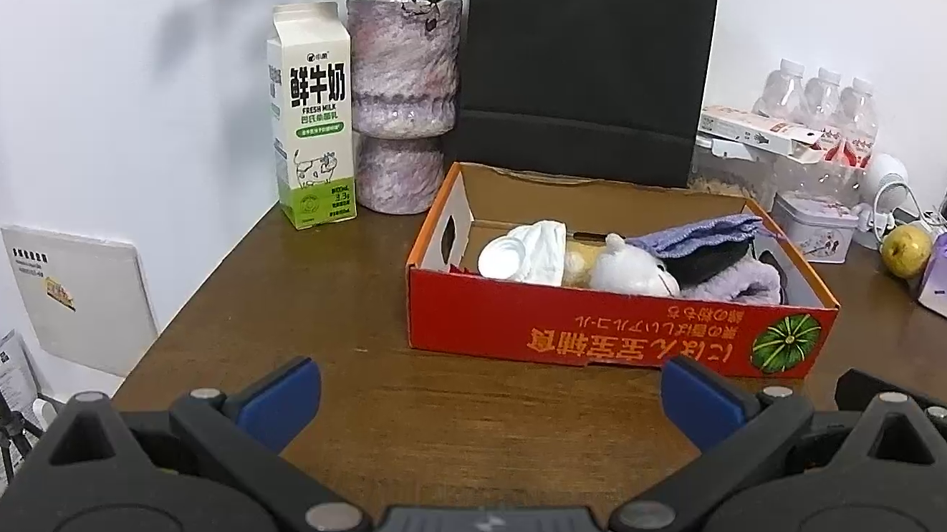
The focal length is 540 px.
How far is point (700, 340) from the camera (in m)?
0.360
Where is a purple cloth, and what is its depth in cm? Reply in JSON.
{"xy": [703, 230], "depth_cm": 36.7}
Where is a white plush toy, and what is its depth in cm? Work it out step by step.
Position in the image: (627, 269)
Opposite edges: (633, 295), (638, 247)
Size in pixels = √((638 - 633)² + (295 - 247)²) = 48 px
Physical size ≈ 3.4 cm
Depth = focal length × physical size / size in pixels = 540 × 3.4 / 48 = 38.2 cm
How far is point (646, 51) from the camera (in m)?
0.505
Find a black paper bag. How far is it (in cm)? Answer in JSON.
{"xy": [588, 60], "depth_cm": 51.7}
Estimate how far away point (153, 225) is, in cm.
75.5
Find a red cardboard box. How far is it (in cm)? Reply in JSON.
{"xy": [609, 332], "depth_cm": 36.2}
